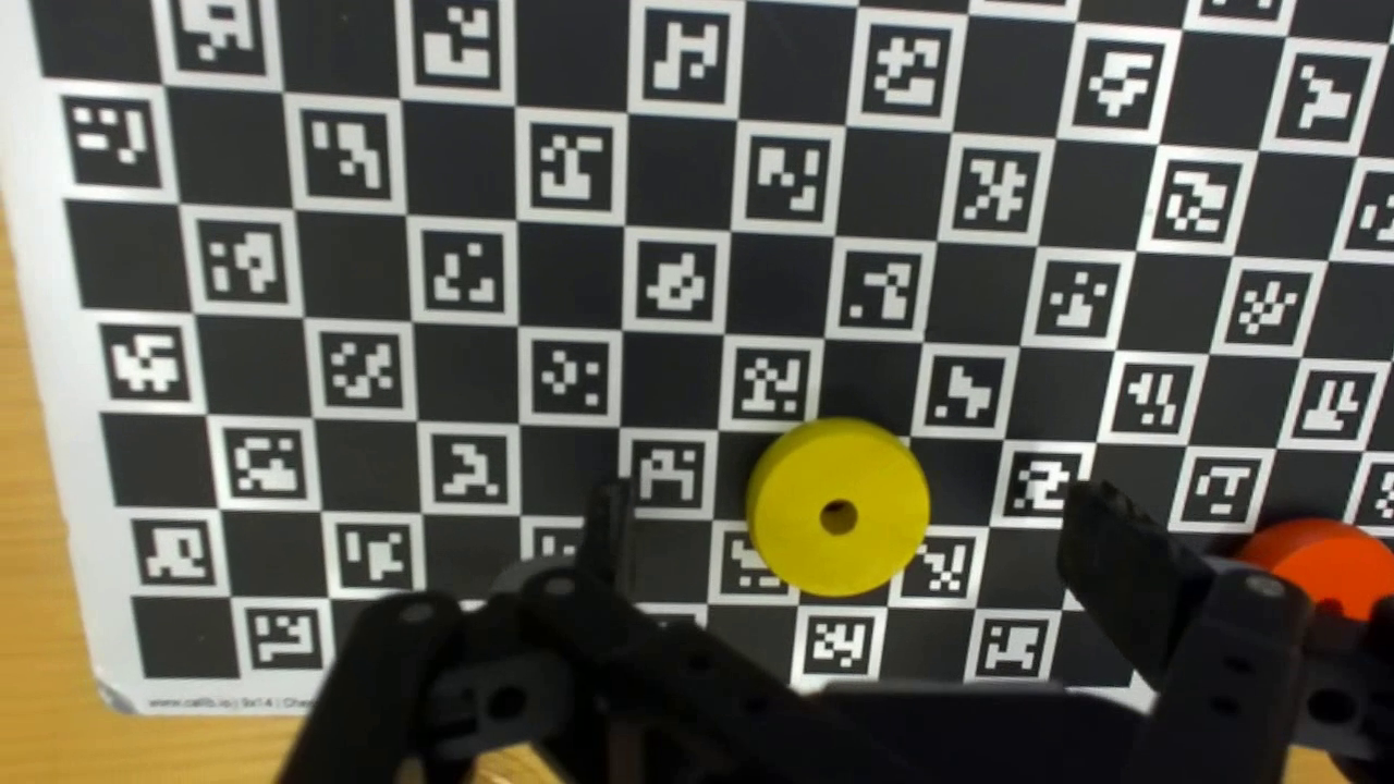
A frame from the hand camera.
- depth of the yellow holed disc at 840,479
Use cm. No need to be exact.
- It's 16 cm away.
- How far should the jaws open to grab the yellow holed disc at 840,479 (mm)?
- Probably around 36 mm.
